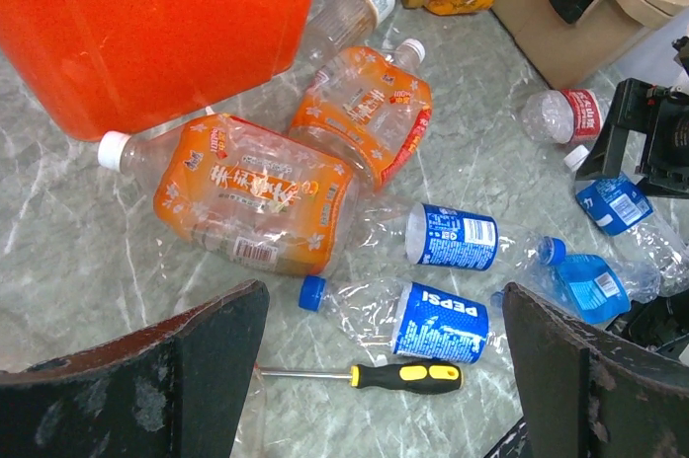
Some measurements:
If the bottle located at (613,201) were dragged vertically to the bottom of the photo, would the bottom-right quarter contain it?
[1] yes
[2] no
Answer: [1]
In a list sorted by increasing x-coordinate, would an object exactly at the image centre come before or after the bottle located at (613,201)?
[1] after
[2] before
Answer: [2]
